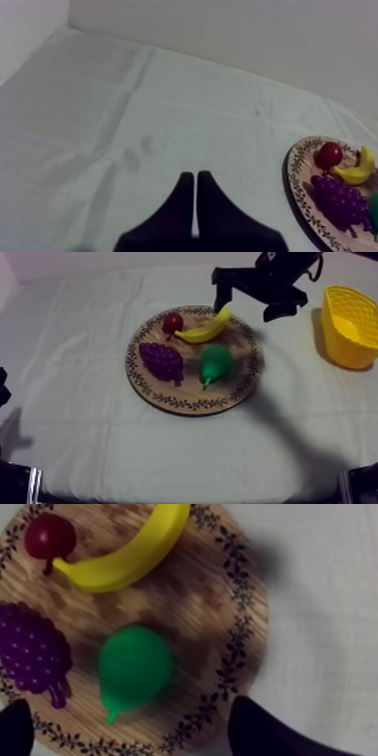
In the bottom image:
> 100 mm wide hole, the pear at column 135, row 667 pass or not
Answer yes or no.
Yes
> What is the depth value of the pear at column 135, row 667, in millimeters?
244 mm or so.
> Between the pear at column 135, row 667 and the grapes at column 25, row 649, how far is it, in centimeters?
10.4 cm
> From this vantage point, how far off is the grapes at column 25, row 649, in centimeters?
About 26.9 cm from the camera.
